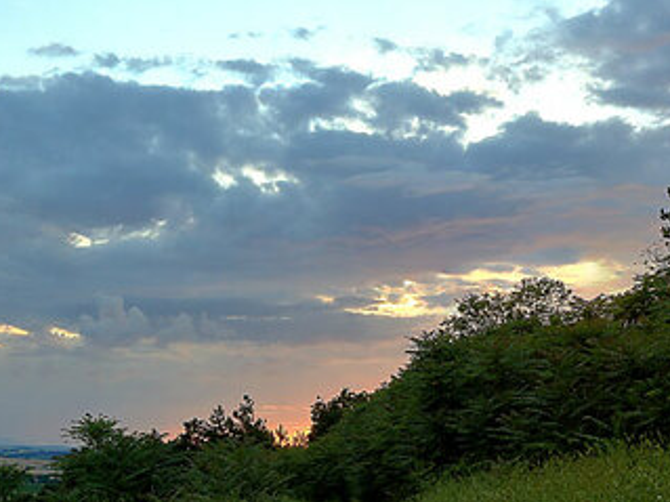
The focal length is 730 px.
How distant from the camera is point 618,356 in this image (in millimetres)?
19687

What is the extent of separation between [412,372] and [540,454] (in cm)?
713

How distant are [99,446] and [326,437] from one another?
2573 cm

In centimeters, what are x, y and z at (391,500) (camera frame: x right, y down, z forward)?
(226, 1016, 2936)

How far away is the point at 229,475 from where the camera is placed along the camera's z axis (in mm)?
22534

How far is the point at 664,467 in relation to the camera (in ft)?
33.9

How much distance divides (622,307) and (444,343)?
664 cm

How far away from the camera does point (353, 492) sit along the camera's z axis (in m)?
34.7

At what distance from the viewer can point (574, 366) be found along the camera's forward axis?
21311 mm

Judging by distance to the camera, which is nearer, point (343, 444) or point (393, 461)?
point (393, 461)

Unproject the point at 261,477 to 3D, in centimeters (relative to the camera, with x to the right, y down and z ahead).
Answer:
(-245, 755, 2366)

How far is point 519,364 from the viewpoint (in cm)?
2295

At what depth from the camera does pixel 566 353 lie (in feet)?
72.6

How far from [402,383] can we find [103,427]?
13521mm

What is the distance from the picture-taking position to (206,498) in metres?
19.6

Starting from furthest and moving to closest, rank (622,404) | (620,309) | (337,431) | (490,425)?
(337,431), (620,309), (490,425), (622,404)

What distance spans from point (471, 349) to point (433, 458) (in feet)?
13.5

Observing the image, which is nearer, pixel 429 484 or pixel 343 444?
pixel 429 484

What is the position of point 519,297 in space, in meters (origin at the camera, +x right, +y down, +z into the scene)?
(12.59, 3.36, 52.33)

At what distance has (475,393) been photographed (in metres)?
24.8

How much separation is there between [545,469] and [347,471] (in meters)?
21.1

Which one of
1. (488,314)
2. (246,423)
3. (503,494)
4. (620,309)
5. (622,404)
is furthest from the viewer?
(488,314)

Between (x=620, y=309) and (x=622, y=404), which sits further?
(x=620, y=309)
